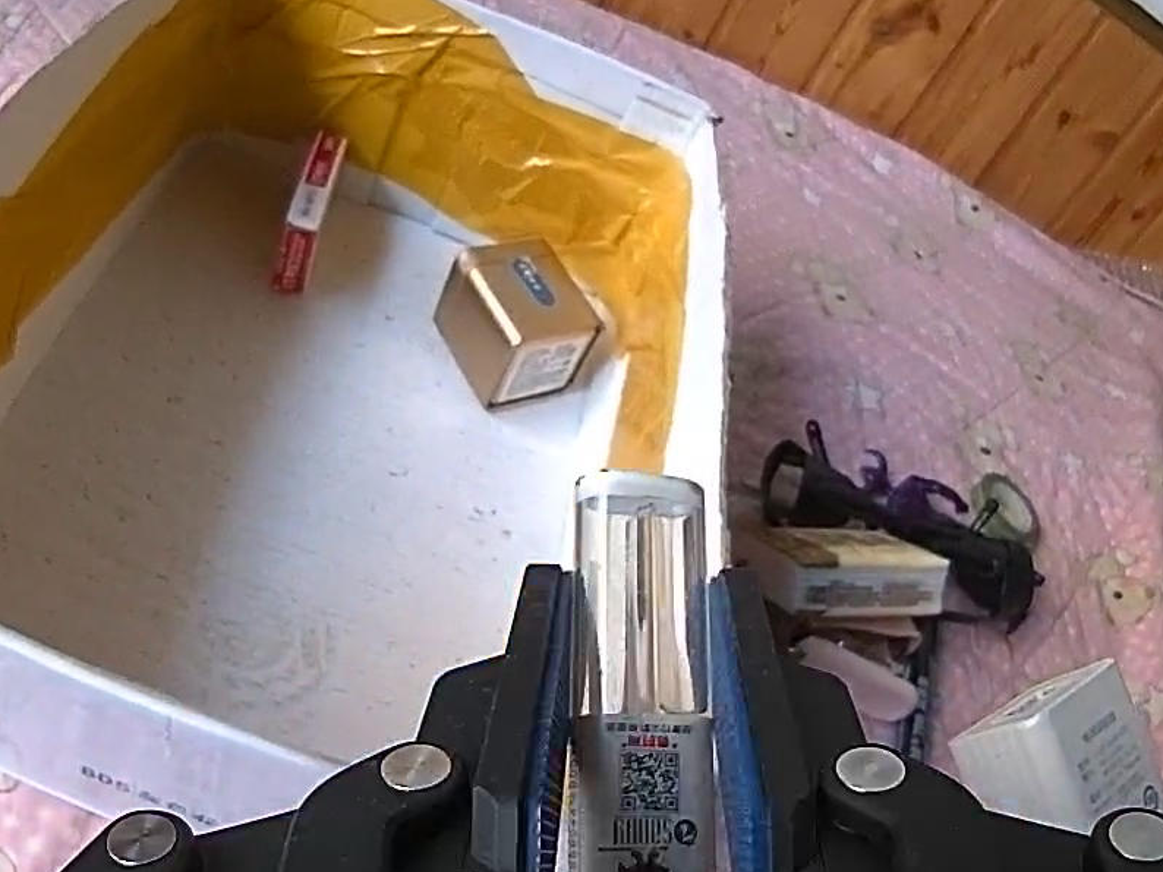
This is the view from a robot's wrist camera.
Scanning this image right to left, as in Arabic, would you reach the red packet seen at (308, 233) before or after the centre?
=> after
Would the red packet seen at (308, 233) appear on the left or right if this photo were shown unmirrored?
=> left
